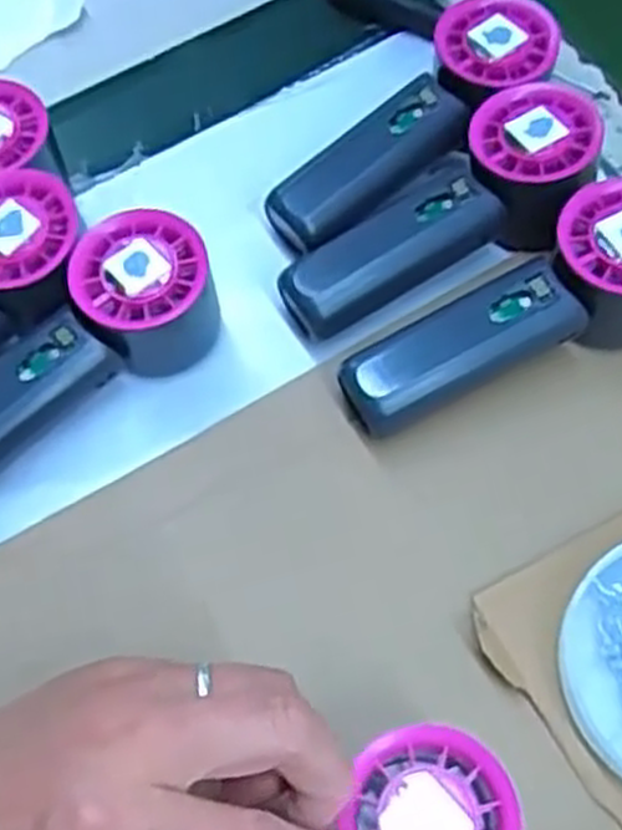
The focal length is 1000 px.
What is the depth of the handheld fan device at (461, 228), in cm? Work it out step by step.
Edge pixels: (316, 340), (595, 105)
Actual size ≈ 16.5 cm
Apparent size = √((595 − 316)² + (340 − 105)²) = 365 px
Distance = focal length × actual size / apparent size = 1000 × 16.5 / 365 = 45.2 cm
